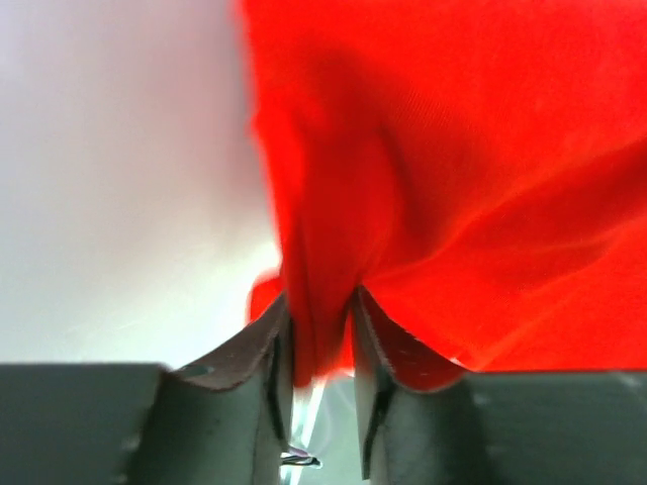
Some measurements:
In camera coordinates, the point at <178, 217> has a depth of 7.0 in.
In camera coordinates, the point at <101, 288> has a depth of 5.9 in.
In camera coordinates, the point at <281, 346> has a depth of 3.7 in.
